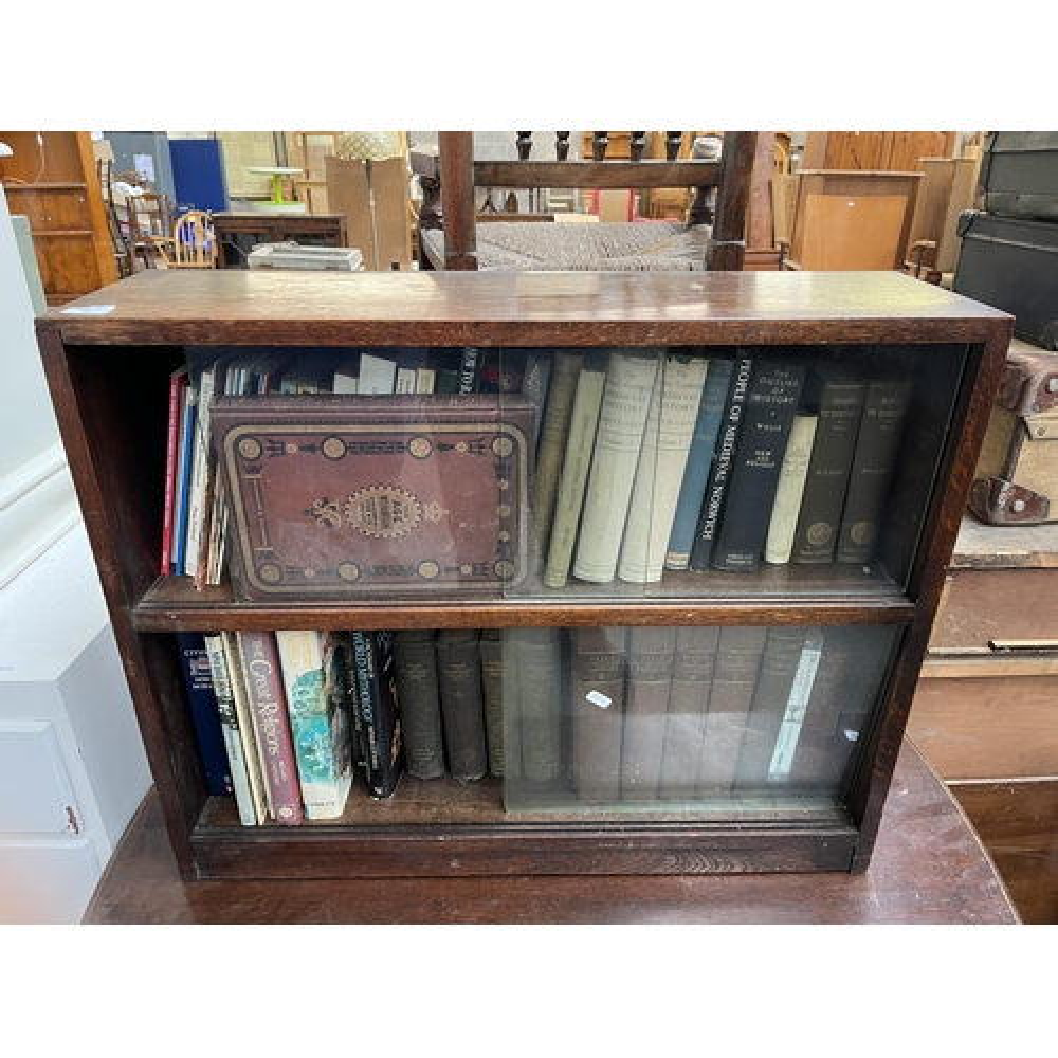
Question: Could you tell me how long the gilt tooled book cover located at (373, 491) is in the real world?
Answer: ~27.7 cm.

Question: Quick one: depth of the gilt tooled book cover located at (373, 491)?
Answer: ~106.4 cm.

